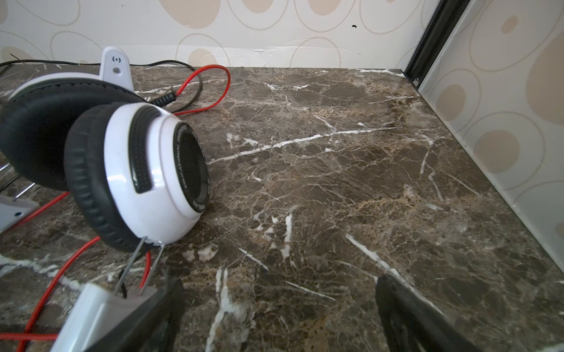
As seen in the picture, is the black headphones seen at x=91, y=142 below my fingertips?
No.
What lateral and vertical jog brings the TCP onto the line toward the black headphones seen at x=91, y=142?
0.100 m left, 0.054 m up.
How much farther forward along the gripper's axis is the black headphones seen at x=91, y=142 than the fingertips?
0.041 m.
